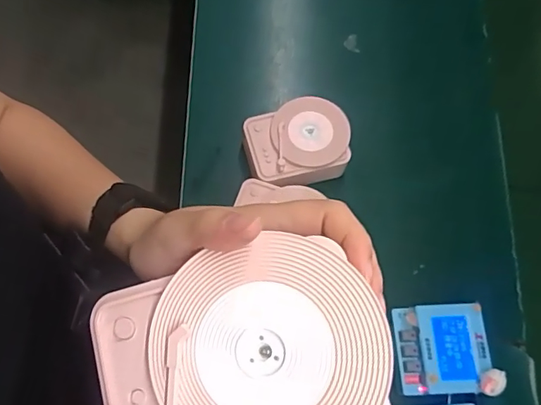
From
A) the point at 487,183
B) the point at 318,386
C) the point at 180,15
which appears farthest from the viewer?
the point at 180,15

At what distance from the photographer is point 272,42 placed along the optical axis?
0.755 meters

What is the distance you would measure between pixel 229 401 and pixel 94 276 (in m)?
0.117

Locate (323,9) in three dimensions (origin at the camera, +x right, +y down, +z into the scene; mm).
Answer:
(80, -303, 818)

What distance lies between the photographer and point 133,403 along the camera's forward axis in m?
0.207

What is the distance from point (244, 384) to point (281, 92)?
58.9 centimetres

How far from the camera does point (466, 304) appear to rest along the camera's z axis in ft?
1.905

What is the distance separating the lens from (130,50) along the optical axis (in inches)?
65.23

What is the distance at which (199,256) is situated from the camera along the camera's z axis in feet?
0.689

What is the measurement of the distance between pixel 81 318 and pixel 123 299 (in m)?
0.056

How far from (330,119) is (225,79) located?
0.667 feet

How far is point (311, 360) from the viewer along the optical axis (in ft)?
0.631

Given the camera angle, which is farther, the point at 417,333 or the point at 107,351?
the point at 417,333

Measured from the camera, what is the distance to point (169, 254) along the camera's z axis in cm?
22.2

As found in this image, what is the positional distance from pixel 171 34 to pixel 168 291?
159.7 cm

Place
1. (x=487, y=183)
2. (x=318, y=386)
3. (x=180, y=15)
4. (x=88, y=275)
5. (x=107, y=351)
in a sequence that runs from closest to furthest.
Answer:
(x=318, y=386), (x=107, y=351), (x=88, y=275), (x=487, y=183), (x=180, y=15)

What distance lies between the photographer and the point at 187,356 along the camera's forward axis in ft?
0.660

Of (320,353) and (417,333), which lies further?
(417,333)

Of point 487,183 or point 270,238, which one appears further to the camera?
point 487,183

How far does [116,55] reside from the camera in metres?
1.664

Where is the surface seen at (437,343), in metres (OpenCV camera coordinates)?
(0.194, 0.166, 0.567)

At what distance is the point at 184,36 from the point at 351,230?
61.72 inches

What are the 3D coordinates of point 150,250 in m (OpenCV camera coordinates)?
(-0.058, 0.023, 0.227)
